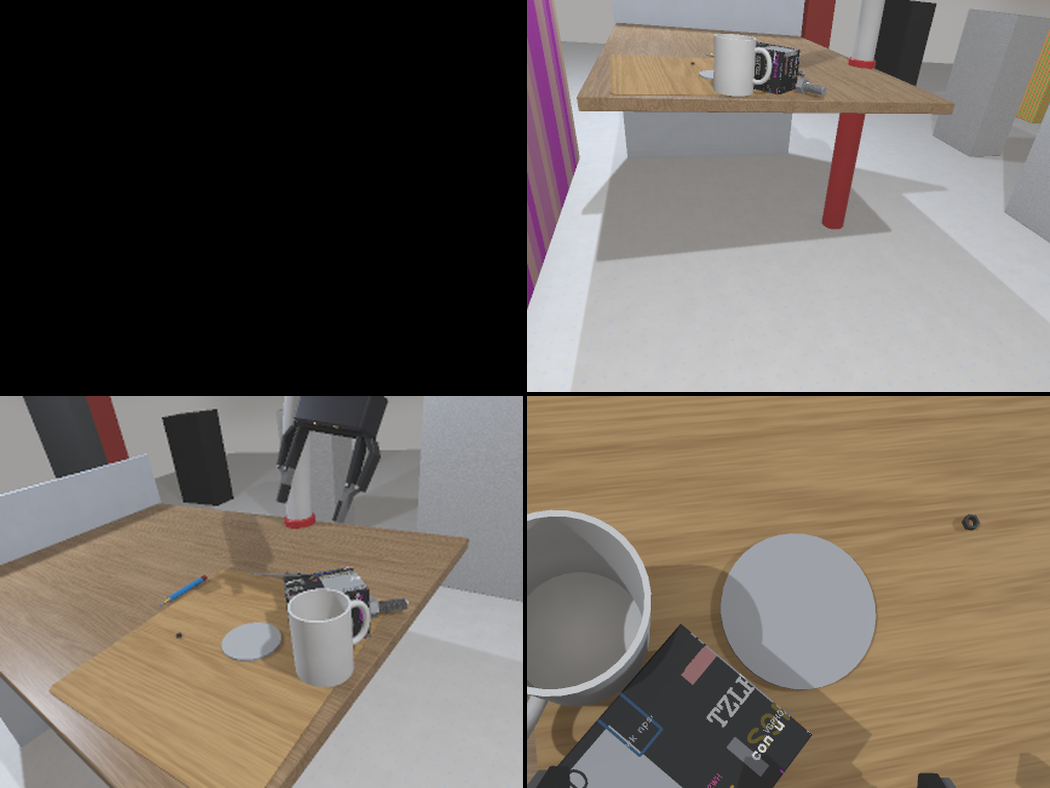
Prompt: How much distance separates the camera from the coaster seen at (798, 612)? Answer in millimetres. Number only.
Response: 398

Prompt: Compare the depth of pixel (968, 525) and the box seen at (681, 748); which is closer to the camera?
Response: box seen at (681, 748)

Prompt: If you measured straight from pixel (968, 525) to the coaster seen at (798, 612) with a ruler, what would you get? Answer in millimetres. Number only.
Response: 136

Prompt: Distance between the mug seen at (552, 618) and the nut seen at (973, 520) please
Answer in millimetres. Number only.
Response: 287

